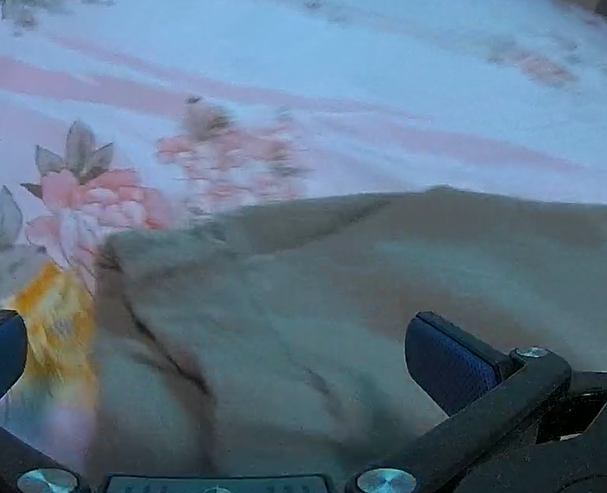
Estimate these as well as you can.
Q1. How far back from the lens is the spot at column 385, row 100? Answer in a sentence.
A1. That's 39.3 centimeters.

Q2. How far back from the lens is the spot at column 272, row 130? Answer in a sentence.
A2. That's 32.3 centimeters.

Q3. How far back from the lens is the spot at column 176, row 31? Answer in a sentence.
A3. That's 38.5 centimeters.

